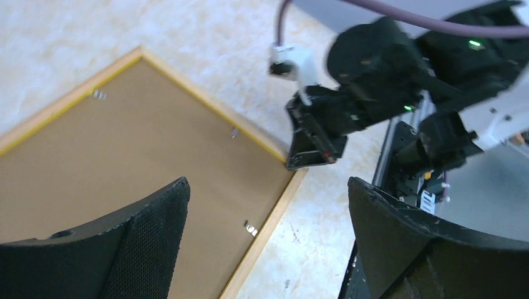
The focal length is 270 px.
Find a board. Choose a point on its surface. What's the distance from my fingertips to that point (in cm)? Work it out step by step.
Where the fingertips would meet: at (269, 184), depth ~ 14.9 cm
Board: at (142, 134), depth ~ 38.5 cm
Ahead = object depth - fingertip depth = 38.5 - 14.9 = 23.6 cm
Right of the fingertips ~ -18.1 cm
Down from the fingertips ~ -4.1 cm
Distance = sqrt(ahead**2 + right**2 + down**2) = sqrt(23.6**2 + (-18.1)**2 + (-4.1)**2) = 30.0 cm
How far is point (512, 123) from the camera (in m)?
0.35
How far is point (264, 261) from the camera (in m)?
0.37
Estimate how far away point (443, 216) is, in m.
0.51
